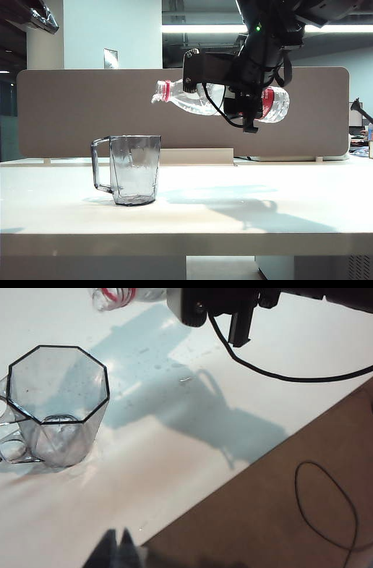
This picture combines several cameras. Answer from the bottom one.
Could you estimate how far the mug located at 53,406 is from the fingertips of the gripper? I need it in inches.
11.2 inches
